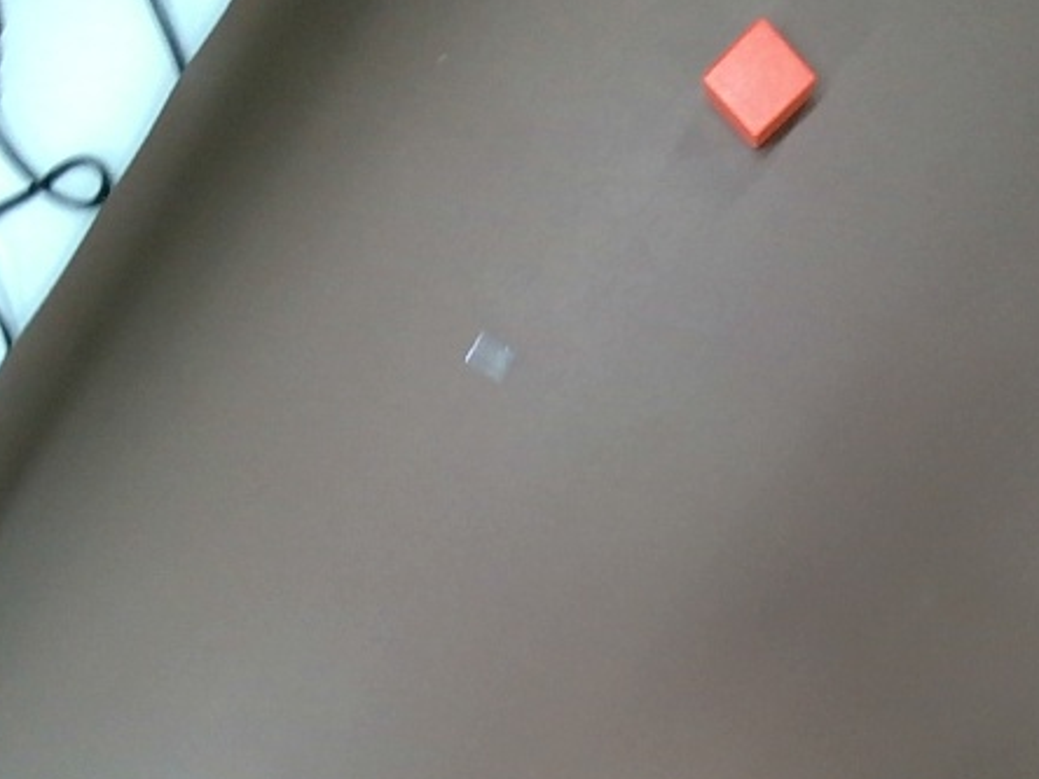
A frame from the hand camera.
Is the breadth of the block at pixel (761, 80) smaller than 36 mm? no
